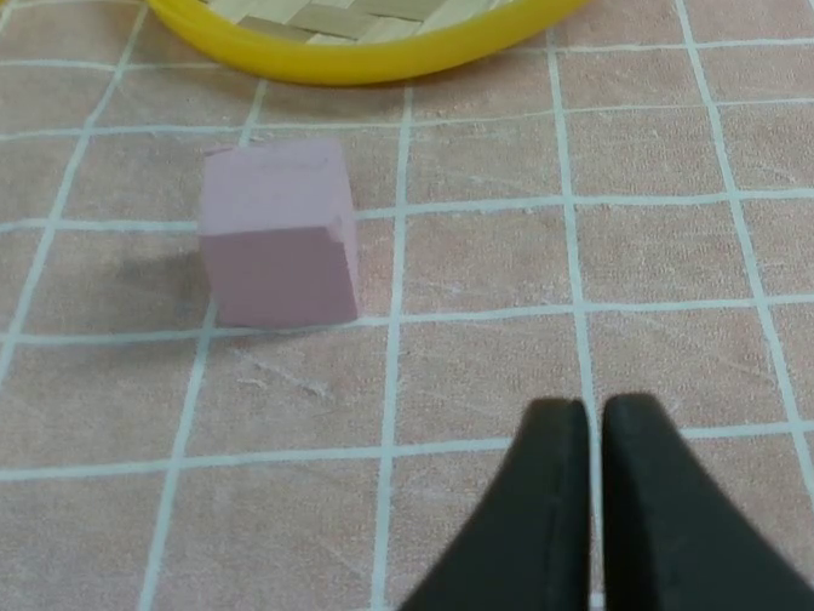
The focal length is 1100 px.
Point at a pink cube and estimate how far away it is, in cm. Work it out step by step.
Position in the image: (277, 218)
Endpoints: (268, 143), (286, 326)
Size in the image = √((286 - 268)² + (326 - 143)²) = 184 px
Actual size ≈ 4.7 cm
Distance = focal length × actual size / size in the image = 1100 × 4.7 / 184 = 28.1 cm
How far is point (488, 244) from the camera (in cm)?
30.7
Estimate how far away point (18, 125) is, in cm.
34.7
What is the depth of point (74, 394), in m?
0.270
